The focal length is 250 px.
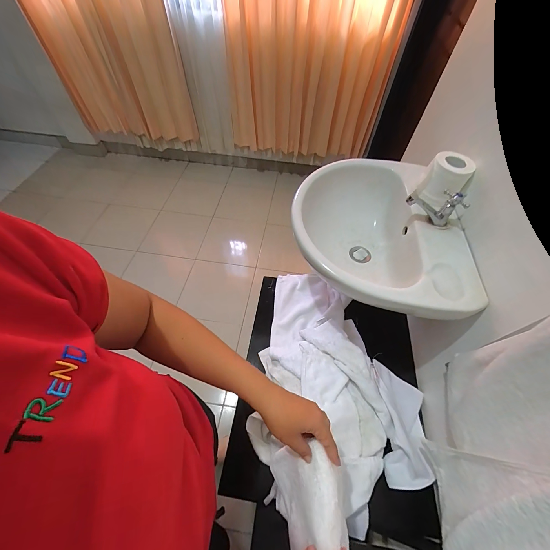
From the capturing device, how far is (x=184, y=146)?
81.11 inches

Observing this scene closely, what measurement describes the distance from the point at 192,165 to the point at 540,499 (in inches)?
98.70

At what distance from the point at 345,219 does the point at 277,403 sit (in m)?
0.60

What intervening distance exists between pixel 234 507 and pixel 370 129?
222.4cm

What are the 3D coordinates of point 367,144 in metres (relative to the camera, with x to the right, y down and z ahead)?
(0.676, -0.957, 1.835)

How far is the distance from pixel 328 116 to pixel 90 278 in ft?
6.29

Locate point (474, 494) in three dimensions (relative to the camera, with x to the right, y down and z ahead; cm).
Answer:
(33.2, 36.4, 41.7)

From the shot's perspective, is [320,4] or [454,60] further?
[320,4]

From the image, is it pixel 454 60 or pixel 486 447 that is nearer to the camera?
pixel 486 447

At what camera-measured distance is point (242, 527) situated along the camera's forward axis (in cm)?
93.7

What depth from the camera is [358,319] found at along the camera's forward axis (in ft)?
2.67

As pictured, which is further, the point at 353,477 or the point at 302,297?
the point at 302,297

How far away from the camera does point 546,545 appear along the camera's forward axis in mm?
308

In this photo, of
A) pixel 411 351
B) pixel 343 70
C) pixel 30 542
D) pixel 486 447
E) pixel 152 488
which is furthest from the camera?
pixel 343 70

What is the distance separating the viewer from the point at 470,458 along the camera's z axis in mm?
436

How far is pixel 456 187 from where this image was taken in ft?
2.01

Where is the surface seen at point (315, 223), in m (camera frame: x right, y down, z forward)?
(0.123, -0.157, 0.761)

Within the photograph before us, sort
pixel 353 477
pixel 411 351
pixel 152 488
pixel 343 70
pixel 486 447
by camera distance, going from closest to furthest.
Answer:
pixel 152 488
pixel 486 447
pixel 353 477
pixel 411 351
pixel 343 70

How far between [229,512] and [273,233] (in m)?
1.58

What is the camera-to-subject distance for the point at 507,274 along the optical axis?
0.51 metres

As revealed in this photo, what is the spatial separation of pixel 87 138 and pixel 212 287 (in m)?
1.76

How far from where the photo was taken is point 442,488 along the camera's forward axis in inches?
20.15

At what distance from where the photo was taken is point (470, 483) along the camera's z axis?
43.7 centimetres
